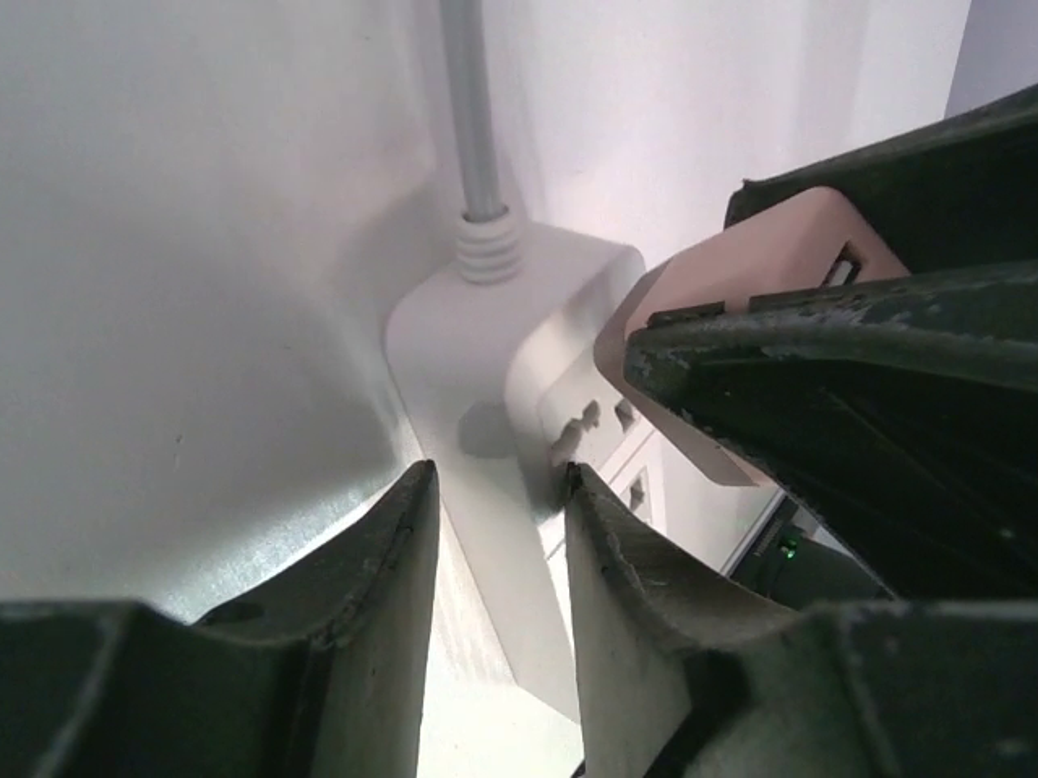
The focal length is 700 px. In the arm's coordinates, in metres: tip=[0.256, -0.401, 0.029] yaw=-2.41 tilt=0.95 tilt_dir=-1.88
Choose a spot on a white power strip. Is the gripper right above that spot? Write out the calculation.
White power strip: at (516, 409)
Spot straight below the gripper: (438, 446)
Error right in the image ≈ -0.013 m (as if seen from straight overhead; perspective puts the point's pixel right of the landing spot)
Error up in the image ≈ 0.025 m
Image right, in the arm's axes = (cos(yaw), sin(yaw)) = (cos(-2.41), sin(-2.41)) = (-0.744, -0.668)
Image up, in the arm's axes = (-sin(yaw), cos(yaw)) = (0.668, -0.744)
Move = error right × image right + error up × image up = -0.013 × (-0.744, -0.668) + 0.025 × (0.668, -0.744) = (0.026, -0.010) m
Target = tip + move = (0.256, -0.401) + (0.026, -0.010) = (0.282, -0.411) m
Distance to move = √(0.026² + (-0.010)²) = 0.028 m
Lined up (within 0.02 m)? 0.028 ≥ 0.02, so no
